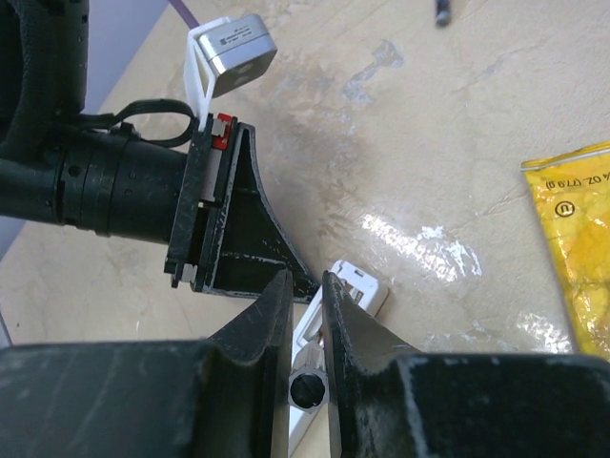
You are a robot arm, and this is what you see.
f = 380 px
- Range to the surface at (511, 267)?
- 21.3 centimeters
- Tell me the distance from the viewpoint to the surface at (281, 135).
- 32.5 centimeters
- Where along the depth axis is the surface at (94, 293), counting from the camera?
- 38.4 centimeters
